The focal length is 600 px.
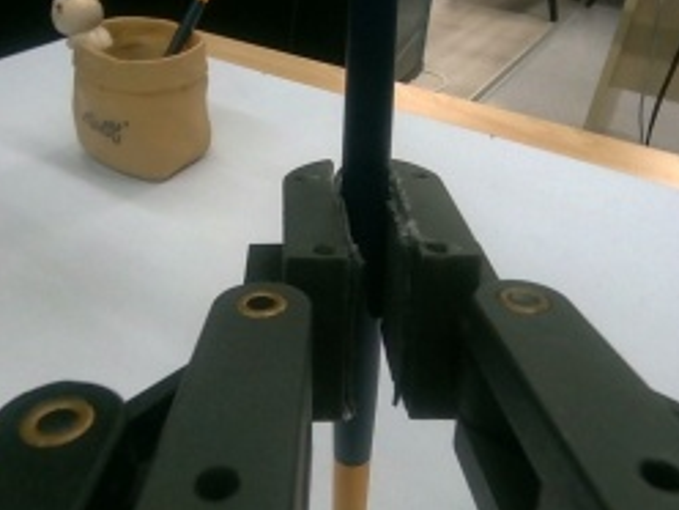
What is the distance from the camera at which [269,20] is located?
4.604ft

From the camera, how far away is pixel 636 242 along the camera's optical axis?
340 millimetres

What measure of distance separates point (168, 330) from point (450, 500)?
136 millimetres

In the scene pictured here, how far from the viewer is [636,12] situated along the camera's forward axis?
136.5 cm

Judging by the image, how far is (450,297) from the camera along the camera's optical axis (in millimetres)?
80

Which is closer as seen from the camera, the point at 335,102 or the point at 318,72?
the point at 335,102

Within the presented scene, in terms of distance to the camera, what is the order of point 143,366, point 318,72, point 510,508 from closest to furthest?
point 510,508 < point 143,366 < point 318,72

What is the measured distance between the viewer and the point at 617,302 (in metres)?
0.298

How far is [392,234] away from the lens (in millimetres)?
90

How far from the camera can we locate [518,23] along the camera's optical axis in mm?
3055

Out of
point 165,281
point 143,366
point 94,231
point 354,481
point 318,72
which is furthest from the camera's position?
point 318,72

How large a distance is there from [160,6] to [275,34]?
0.287 meters

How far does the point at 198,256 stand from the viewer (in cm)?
30.5

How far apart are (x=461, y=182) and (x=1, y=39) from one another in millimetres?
1050

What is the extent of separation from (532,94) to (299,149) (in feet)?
7.024

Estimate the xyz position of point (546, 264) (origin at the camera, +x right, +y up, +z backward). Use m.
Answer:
(0.109, -0.005, -0.319)

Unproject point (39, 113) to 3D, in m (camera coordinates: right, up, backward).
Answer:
(-0.217, 0.102, -0.417)

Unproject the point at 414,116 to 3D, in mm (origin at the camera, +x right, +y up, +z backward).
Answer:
(57, 106, -453)

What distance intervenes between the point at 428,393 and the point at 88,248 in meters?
0.262

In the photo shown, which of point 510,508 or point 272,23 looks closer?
point 510,508

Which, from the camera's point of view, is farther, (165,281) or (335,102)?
(335,102)

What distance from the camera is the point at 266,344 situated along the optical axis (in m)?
0.066

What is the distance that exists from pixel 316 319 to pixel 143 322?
20.4 centimetres
